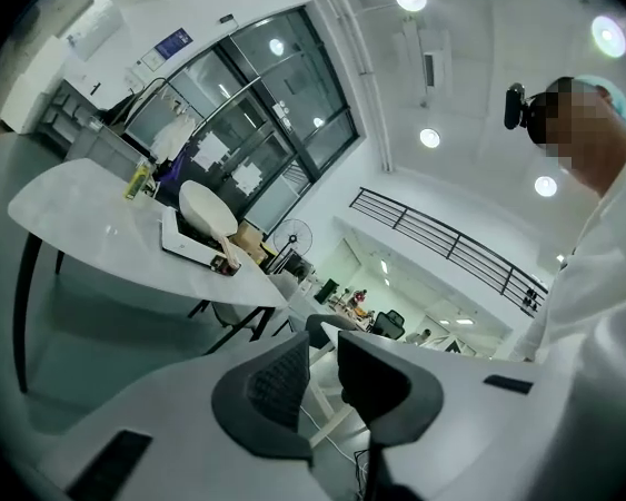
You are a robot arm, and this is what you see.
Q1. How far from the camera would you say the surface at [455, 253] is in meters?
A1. 3.05

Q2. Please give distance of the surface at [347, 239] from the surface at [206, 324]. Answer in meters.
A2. 5.09

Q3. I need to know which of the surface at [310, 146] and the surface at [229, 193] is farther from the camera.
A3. surface at [310, 146]

